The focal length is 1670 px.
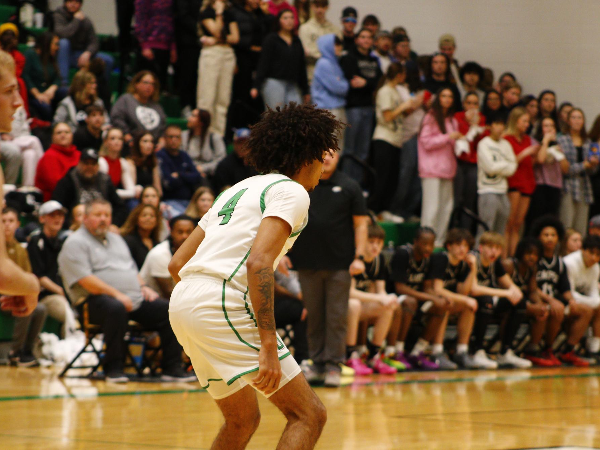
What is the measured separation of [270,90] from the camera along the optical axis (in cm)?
2059

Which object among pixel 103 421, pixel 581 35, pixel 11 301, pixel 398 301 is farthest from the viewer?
pixel 581 35

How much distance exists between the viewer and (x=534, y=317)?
1894 cm

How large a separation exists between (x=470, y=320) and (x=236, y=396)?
40.2 ft

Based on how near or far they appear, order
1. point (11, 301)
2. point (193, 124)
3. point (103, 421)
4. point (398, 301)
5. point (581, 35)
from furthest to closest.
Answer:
1. point (581, 35)
2. point (193, 124)
3. point (398, 301)
4. point (103, 421)
5. point (11, 301)

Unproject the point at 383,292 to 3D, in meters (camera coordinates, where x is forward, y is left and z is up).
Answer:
(16.61, -0.83, -0.67)

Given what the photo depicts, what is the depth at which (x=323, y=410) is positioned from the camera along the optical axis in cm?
557

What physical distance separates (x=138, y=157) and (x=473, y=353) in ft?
14.2

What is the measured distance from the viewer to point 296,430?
17.7 ft

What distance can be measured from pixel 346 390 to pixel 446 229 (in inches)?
302

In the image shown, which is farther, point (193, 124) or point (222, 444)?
point (193, 124)

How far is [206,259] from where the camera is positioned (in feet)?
18.6

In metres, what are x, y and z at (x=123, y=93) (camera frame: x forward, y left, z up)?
(21.49, 2.27, 1.69)

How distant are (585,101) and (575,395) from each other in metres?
12.0

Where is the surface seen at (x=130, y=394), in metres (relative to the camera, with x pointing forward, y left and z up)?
(12.50, 1.27, -1.27)

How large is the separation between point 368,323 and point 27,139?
165 inches

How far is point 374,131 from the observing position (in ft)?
71.0

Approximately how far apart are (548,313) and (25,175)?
240 inches

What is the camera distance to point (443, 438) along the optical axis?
9.61 meters

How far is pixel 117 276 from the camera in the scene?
14.1 meters

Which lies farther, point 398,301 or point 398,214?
point 398,214

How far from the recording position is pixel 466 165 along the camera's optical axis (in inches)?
845

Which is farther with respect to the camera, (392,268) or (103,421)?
(392,268)
